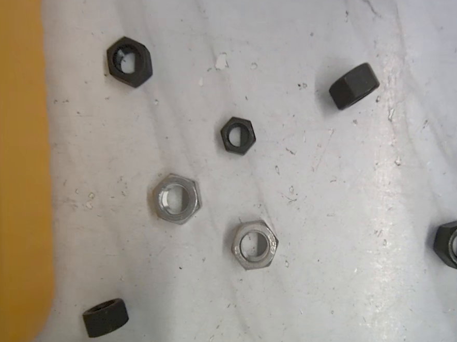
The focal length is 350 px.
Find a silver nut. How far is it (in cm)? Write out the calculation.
Location: (173, 213)
Edges: (153, 192), (200, 206)
Span in pixels = √((200 - 153)² + (206 - 192)²) = 49 px
True span ≈ 2.6 cm
Depth = focal length × true span / span in pixels = 350 × 2.6 / 49 = 18.6 cm
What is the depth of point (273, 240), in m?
0.19
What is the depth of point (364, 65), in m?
0.17
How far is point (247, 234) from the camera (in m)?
0.20
